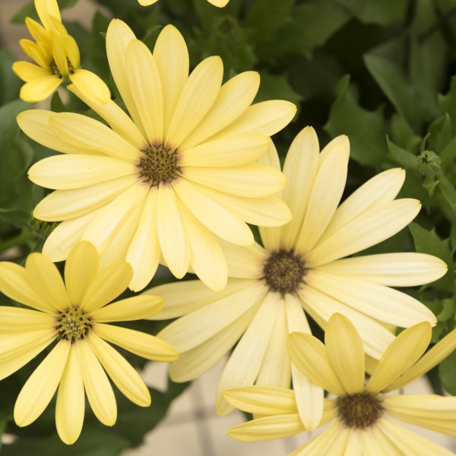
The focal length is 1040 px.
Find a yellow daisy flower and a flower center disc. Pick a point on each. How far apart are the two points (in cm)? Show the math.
Yellow daisy flower: pixel (303, 280), depth ≈ 23.7 cm
Flower center disc: pixel (284, 271), depth ≈ 23.8 cm
Difference across the image ≈ 0.5 cm
Depth difference = 23.8 - 23.7 = 0.1 cm
Straight-line distance = √(difference across the image² + depth difference²) = √(0.5² + 0.1²) = 0.5 cm
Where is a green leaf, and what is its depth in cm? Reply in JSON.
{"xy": [358, 127], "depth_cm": 25.8}
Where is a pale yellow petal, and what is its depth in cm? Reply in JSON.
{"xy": [299, 378], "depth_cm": 22.3}
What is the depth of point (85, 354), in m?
0.214
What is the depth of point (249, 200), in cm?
21.5
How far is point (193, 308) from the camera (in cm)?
22.5
